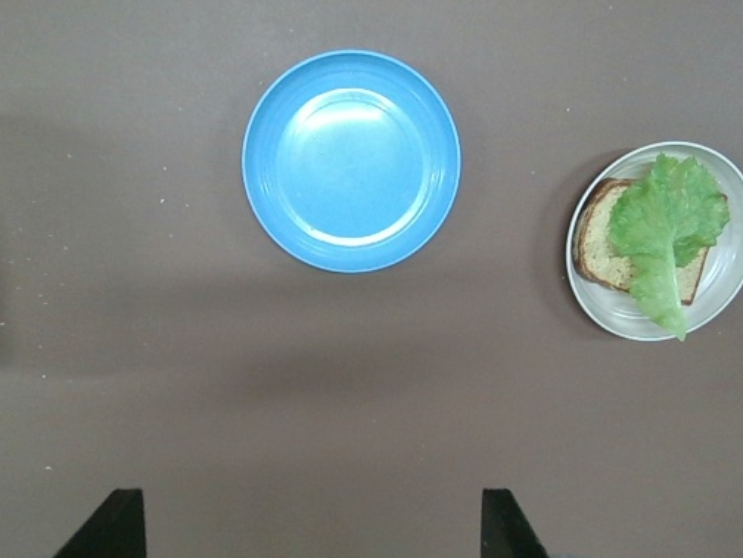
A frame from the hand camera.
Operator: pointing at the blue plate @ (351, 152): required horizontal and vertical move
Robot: right: 1.0cm / up: 15.2cm
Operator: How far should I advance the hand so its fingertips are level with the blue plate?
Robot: 38.5cm
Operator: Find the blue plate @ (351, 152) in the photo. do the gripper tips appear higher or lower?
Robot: lower
